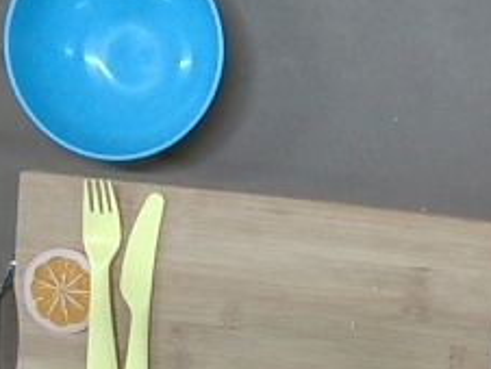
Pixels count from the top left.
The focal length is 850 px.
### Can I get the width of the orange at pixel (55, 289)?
46 mm.

